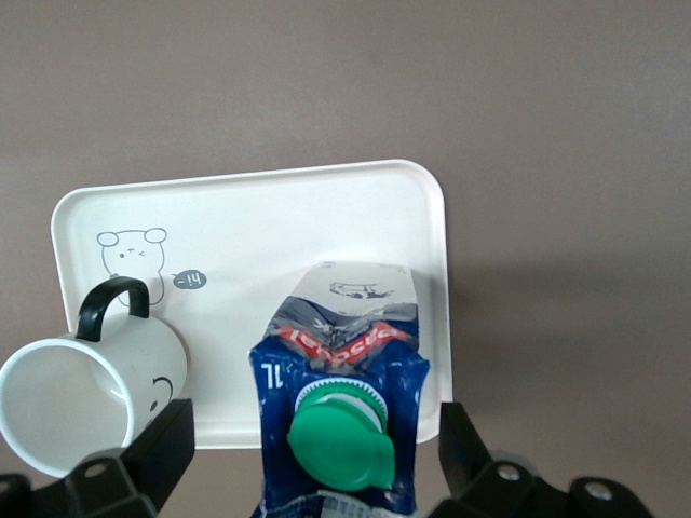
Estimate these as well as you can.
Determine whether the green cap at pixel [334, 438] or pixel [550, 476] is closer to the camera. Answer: the green cap at pixel [334, 438]
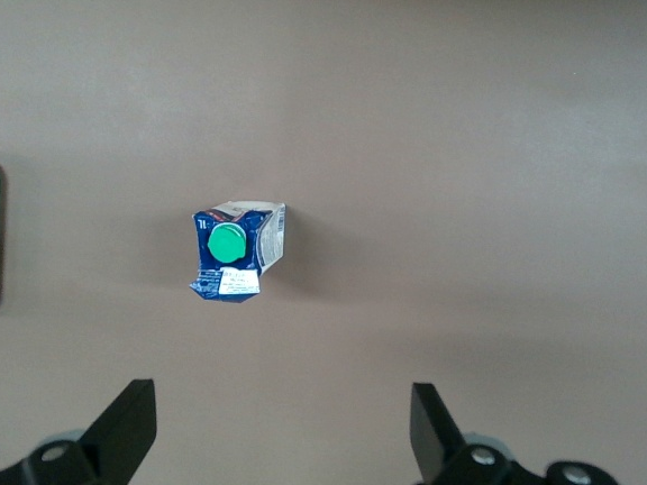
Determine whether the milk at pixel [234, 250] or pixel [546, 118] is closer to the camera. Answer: the milk at pixel [234, 250]
